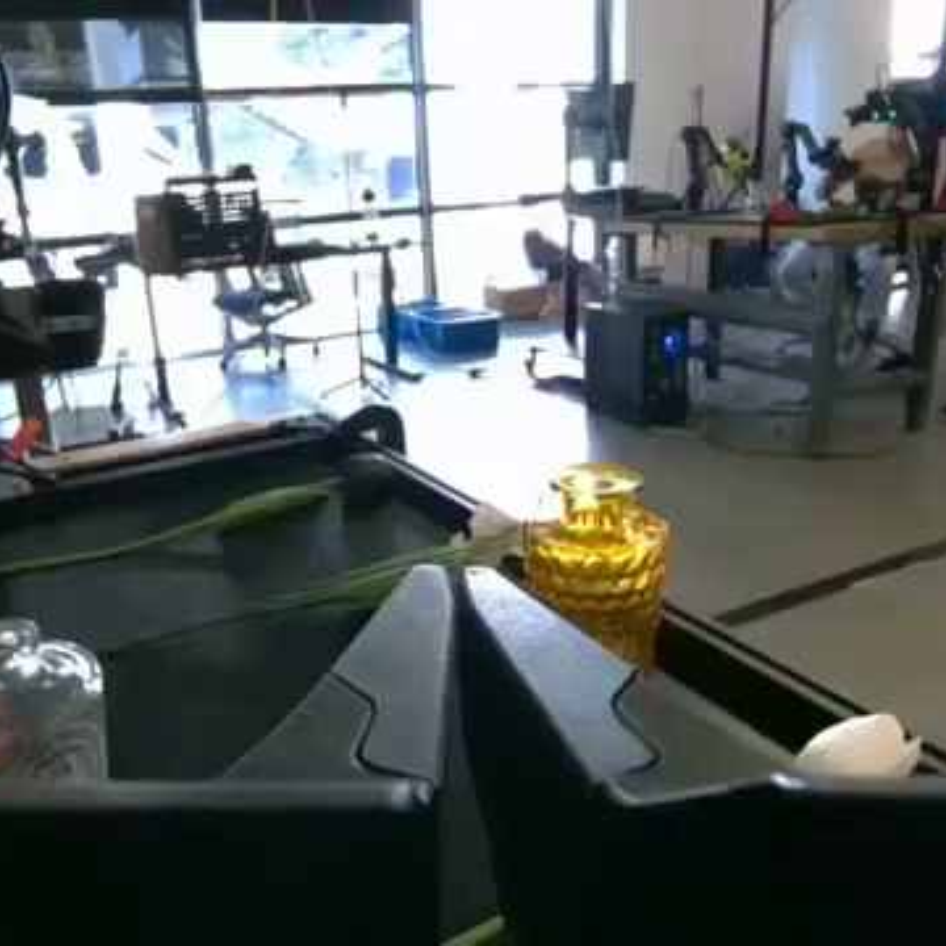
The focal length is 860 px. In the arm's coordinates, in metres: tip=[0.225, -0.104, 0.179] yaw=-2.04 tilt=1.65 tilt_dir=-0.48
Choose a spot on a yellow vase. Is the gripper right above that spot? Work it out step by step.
Yellow vase: at (597, 553)
Spot straight below the gripper: below the picture
Gap right in the picture ≈ 0.085 m
Gap up in the picture ≈ 0.277 m
Picture right, in the arm's axes = (cos(yaw), sin(yaw)) = (cos(-2.04), sin(-2.04)) = (-0.452, -0.892)
Picture up, in the arm's axes = (-sin(yaw), cos(yaw)) = (0.892, -0.452)
Move = gap right × picture right + gap up × picture up = 0.085 × (-0.452, -0.892) + 0.277 × (0.892, -0.452) = (0.209, -0.201) m
Target = tip + move = (0.225, -0.104) + (0.209, -0.201) = (0.434, -0.305) m
Distance to move = √(0.209² + (-0.201)²) = 0.290 m
Lined up (within 0.02 m)? 0.290 ≥ 0.02, so no
